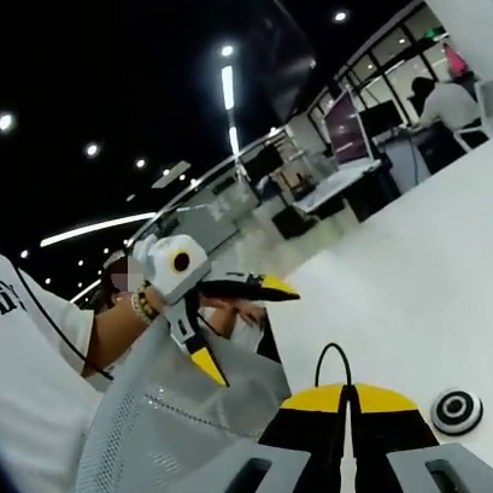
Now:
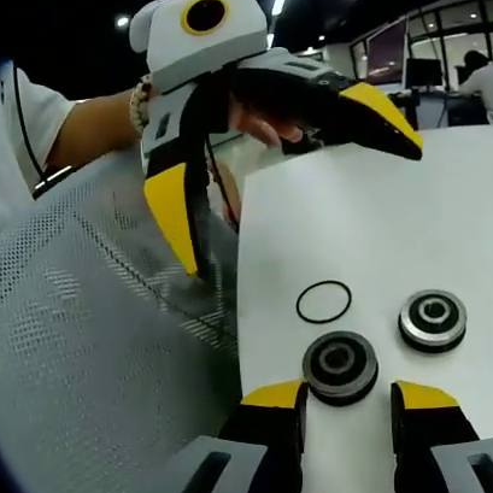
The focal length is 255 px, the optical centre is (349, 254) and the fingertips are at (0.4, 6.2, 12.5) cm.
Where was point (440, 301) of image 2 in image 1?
[458, 398]
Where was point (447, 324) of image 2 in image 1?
[466, 415]
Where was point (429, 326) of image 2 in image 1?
[452, 419]
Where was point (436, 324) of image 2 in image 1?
[458, 417]
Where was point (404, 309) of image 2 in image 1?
[433, 409]
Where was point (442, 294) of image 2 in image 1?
[459, 390]
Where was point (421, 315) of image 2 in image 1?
[445, 413]
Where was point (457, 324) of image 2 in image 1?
[473, 411]
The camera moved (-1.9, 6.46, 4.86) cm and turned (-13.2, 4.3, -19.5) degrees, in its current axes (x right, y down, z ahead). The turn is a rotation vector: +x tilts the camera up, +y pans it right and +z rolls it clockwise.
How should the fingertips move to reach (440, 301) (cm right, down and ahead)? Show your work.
Match in image 1: (458, 398)
Lens distortion: too large to triangulate
Depth by eye: about 14.9 cm
Right of the camera: about 5.6 cm
Down from the camera: about 2.9 cm
From the fingertips = (right, down, depth) - fingertips = (5.6, 2.9, 14.9) - (0.4, 6.2, 12.5) = (5.2, -3.3, 2.4) cm
If I closed now, would that point be between the fingertips? no
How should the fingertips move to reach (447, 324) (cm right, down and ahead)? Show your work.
Match in image 1: (466, 415)
Lens distortion: too large to triangulate
Depth by eye: about 13.7 cm
Right of the camera: about 5.7 cm
Down from the camera: about 4.1 cm
From the fingertips = (right, down, depth) - fingertips = (5.7, 4.1, 13.7) - (0.4, 6.2, 12.5) = (5.3, -2.1, 1.2) cm
If I closed now, would that point be between the fingertips? no
